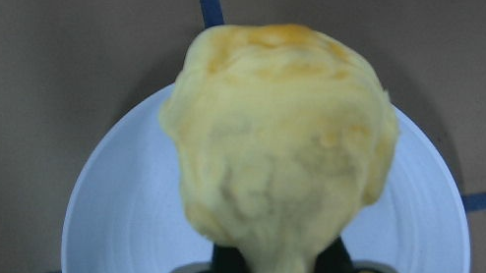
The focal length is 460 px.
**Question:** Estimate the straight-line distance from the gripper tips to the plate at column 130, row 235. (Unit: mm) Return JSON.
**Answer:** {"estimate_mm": 111}

